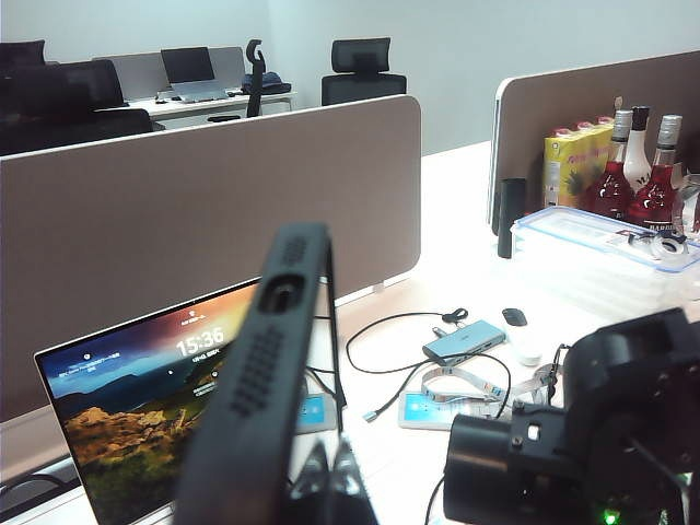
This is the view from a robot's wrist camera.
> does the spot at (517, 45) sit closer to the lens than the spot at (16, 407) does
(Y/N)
N.
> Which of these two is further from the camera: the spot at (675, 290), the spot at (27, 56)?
The spot at (27, 56).
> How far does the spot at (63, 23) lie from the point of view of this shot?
About 160.0 inches.
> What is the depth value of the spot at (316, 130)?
About 29.2 inches.
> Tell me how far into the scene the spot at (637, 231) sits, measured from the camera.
About 31.9 inches.
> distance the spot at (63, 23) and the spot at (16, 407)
About 177.5 inches.
